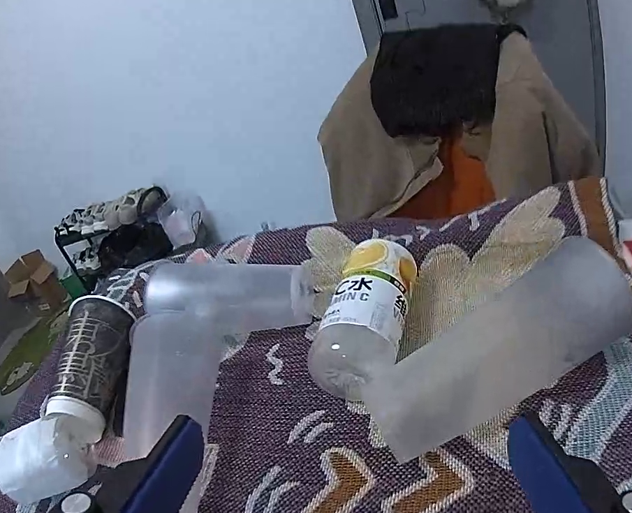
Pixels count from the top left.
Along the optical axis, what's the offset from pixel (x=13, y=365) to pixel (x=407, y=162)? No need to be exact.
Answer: Just about -119 centimeters.
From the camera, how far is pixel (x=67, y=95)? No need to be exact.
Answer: Depth: 169 centimeters.
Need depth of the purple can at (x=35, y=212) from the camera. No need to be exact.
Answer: This image doesn't seem to have a purple can in it.
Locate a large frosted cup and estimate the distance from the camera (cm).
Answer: (x=500, y=350), 25 centimeters
